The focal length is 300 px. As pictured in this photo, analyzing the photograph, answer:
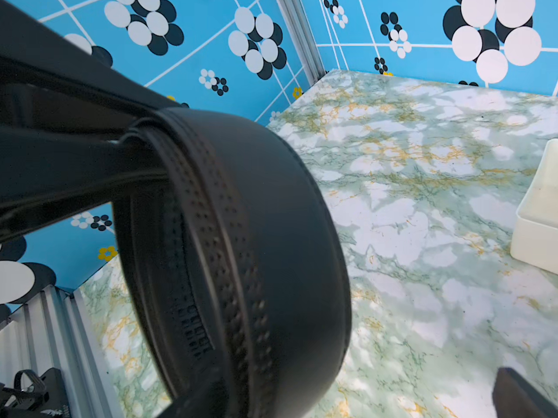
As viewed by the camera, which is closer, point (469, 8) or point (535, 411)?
point (535, 411)

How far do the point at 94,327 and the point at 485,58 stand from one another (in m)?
0.743

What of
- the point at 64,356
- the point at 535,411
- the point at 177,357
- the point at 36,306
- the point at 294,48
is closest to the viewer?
the point at 535,411

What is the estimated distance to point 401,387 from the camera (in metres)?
0.263

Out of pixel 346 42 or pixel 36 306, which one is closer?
pixel 36 306

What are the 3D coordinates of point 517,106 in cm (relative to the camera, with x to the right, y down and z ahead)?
(39.3, -16.1, 41.8)

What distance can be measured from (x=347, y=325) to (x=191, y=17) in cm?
68.5

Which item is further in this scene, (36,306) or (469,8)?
(36,306)

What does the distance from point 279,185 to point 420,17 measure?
56.9cm

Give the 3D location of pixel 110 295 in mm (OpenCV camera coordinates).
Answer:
(-258, 132, 551)

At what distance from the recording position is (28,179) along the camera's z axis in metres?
0.094

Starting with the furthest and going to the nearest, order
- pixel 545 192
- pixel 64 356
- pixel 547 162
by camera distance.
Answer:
1. pixel 64 356
2. pixel 545 192
3. pixel 547 162

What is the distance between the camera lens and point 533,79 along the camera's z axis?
0.404 metres

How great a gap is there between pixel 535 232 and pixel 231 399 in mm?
296

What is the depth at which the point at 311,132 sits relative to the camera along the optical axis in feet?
2.055

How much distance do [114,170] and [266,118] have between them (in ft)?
2.347

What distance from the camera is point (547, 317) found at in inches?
9.18

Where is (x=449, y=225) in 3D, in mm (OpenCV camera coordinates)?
(220, 20, 344)

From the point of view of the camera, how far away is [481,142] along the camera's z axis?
40.7cm

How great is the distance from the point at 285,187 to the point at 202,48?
0.661 metres

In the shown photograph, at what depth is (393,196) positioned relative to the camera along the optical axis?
419mm

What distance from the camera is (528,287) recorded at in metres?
0.256

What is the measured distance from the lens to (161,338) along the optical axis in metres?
0.159
